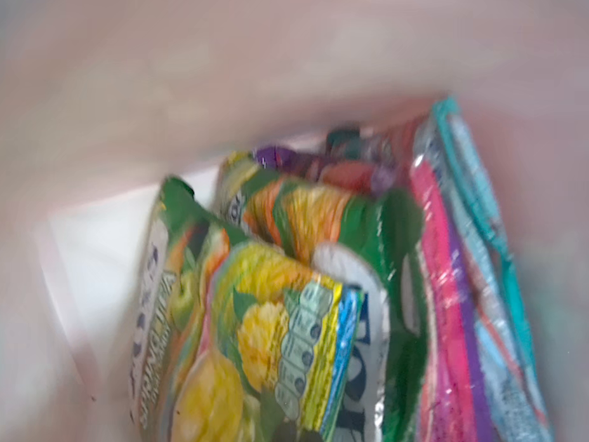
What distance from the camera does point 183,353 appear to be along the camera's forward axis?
0.196 metres

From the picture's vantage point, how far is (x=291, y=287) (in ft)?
0.514

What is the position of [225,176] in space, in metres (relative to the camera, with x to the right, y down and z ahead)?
(-0.036, -0.022, 0.220)

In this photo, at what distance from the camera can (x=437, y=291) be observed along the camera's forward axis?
148 mm

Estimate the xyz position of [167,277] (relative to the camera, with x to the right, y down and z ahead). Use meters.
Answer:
(-0.063, 0.026, 0.212)

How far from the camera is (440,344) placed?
0.149 meters

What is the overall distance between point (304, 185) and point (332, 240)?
0.028 metres

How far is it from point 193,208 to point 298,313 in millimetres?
83

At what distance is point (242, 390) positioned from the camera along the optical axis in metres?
0.170

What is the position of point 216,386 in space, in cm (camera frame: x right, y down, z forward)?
(-3.2, 6.3, 17.9)

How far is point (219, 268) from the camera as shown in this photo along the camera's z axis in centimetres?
18.3

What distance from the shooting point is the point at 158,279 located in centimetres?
21.8

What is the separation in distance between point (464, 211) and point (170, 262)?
137mm

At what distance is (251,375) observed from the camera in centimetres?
16.7

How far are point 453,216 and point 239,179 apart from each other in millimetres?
101

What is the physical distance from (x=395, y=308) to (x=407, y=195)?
3.7cm

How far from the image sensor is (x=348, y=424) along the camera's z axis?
0.149 meters
